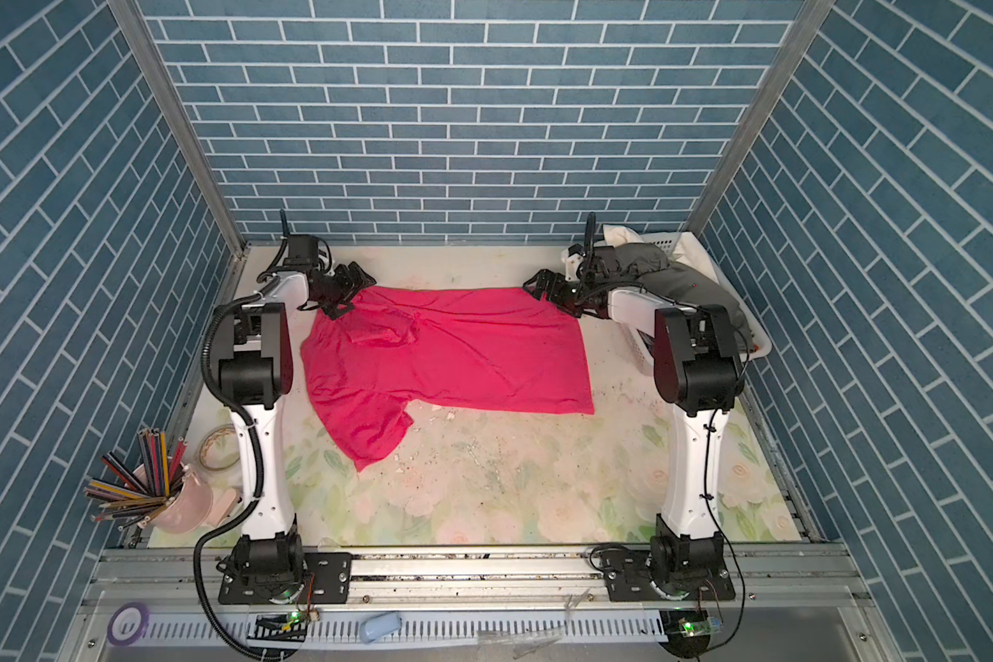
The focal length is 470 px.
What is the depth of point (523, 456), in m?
0.887
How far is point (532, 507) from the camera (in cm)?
82.9
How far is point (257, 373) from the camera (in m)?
0.623
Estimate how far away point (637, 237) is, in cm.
109.3
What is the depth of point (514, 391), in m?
0.970
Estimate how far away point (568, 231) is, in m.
1.252
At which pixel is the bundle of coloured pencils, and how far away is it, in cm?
(161, 475), 76.1 cm
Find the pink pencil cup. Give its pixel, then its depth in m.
(188, 511), 0.792 m
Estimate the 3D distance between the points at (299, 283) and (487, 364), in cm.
43.4
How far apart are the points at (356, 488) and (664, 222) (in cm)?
98.5
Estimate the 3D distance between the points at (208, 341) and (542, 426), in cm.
63.7
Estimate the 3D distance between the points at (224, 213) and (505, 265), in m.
0.715
